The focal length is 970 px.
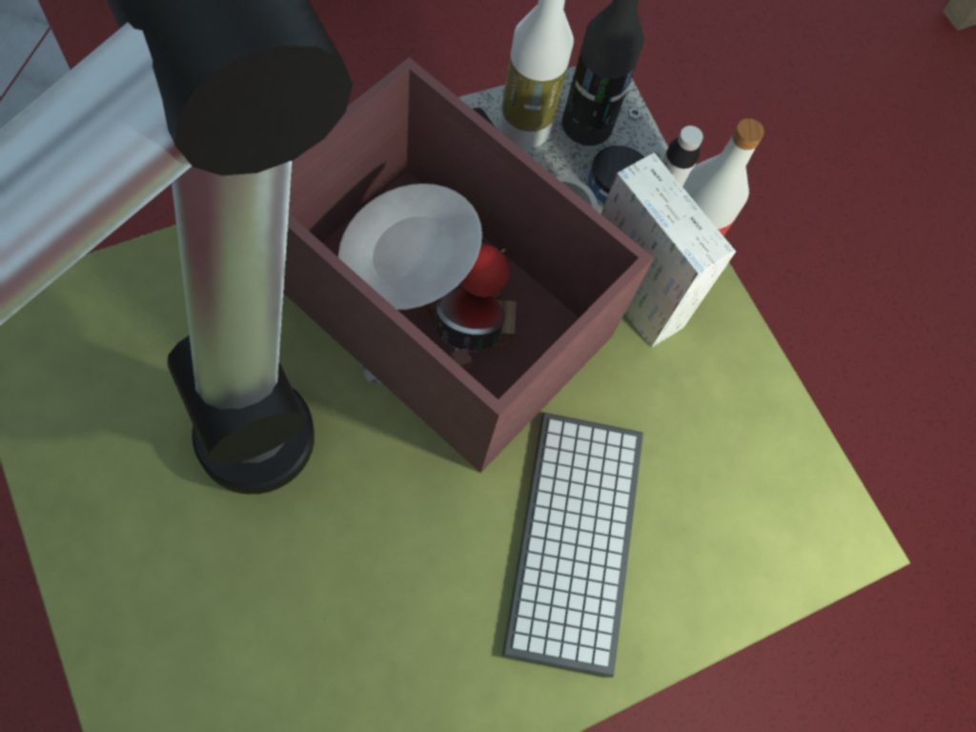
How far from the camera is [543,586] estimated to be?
44.99 inches

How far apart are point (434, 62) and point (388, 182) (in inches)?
40.01

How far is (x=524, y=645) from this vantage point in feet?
3.650

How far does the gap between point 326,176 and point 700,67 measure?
4.652 ft

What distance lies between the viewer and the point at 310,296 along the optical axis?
3.901ft

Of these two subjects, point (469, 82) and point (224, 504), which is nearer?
point (224, 504)

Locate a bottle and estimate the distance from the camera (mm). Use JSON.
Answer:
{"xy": [683, 152], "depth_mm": 1295}

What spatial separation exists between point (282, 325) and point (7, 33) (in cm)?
109.0

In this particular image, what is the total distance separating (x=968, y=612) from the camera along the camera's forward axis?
1873 mm

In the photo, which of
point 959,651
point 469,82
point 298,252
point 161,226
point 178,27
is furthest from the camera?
point 469,82

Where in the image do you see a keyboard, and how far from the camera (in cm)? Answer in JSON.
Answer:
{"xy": [575, 546], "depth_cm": 116.4}

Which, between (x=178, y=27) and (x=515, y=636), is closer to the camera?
(x=178, y=27)

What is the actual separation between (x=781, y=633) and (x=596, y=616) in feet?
2.751

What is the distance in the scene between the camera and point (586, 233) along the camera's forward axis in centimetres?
112.6

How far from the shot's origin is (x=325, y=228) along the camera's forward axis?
1274mm

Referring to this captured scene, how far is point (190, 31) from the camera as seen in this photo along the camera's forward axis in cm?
52.1

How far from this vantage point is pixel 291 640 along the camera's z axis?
3.631ft

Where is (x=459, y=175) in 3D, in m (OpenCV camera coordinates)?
(-0.036, -0.245, 1.249)

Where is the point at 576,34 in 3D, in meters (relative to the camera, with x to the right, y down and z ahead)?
(0.210, -0.789, 2.310)
